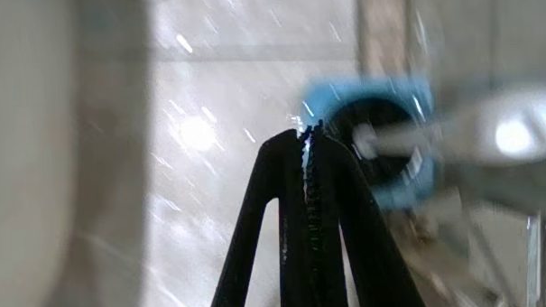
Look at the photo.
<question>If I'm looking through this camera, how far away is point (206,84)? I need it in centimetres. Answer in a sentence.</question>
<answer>That's 63.1 centimetres.</answer>
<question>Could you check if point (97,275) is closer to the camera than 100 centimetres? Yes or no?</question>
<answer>Yes.</answer>
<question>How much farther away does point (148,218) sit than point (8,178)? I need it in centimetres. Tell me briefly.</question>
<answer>14.4 centimetres farther.</answer>
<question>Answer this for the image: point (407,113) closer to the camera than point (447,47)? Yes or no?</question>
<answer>Yes.</answer>
